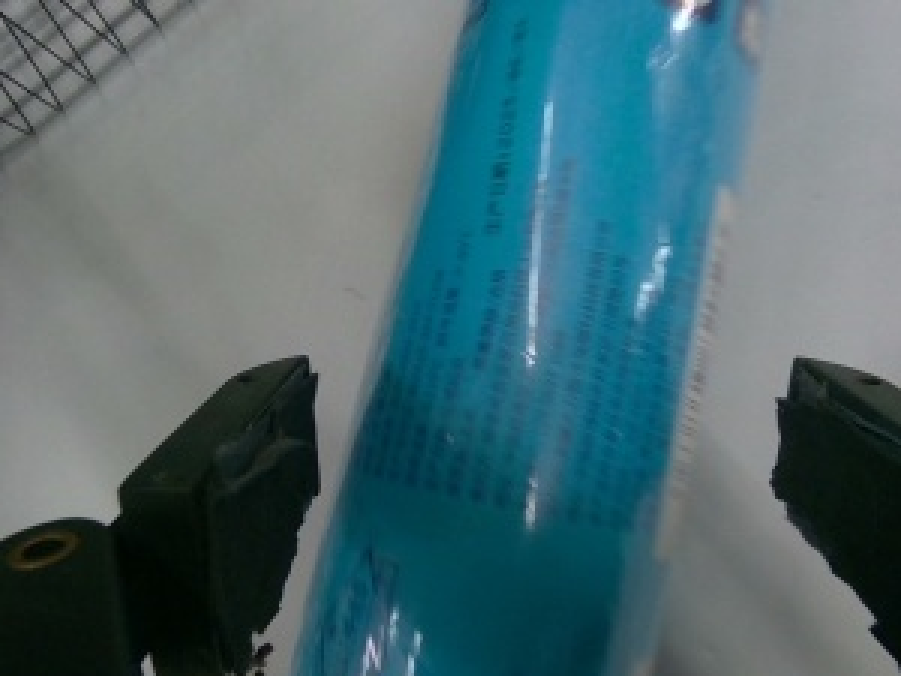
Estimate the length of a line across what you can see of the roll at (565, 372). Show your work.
Real size: about 4.8 cm
Edge pixels: (385, 333), (684, 398)
Size in pixels = sqrt((684 - 385)^2 + (398 - 333)^2) = 306 px
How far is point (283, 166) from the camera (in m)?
0.173
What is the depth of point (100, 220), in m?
0.183
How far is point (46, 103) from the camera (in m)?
0.191
